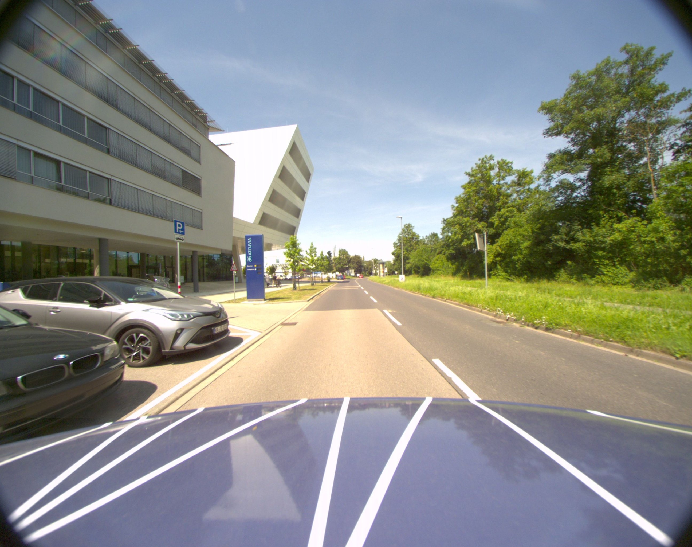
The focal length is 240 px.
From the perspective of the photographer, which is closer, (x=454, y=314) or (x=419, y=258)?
(x=454, y=314)

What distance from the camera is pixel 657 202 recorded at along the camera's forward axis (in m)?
12.8

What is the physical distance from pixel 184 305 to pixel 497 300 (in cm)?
1040

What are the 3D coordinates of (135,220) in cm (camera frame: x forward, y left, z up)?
(1727, 1505, 397)

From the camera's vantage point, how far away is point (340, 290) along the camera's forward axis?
23.9 metres

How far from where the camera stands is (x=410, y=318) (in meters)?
8.93

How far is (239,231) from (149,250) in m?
14.2

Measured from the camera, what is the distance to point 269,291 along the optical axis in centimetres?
2403

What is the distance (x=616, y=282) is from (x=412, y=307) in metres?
15.5

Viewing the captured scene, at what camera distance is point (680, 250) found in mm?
15539

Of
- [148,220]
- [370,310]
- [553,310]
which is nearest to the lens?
[553,310]

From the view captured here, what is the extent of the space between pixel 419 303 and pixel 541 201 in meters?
15.1

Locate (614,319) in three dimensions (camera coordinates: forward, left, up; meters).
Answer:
(5.66, -6.22, -1.00)

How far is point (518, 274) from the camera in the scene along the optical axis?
2645 centimetres

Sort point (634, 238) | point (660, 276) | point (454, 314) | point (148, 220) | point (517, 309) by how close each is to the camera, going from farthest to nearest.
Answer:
point (148, 220)
point (634, 238)
point (660, 276)
point (454, 314)
point (517, 309)

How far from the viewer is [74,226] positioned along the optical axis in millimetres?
14014

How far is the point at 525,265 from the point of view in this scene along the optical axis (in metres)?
24.9

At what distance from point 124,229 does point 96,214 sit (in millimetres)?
1763

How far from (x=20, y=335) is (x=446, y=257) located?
181 ft

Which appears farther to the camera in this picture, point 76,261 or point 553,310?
point 76,261

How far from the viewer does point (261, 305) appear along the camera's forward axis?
1296 cm

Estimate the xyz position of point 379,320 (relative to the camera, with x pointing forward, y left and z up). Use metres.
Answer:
(8.50, -1.14, -1.55)
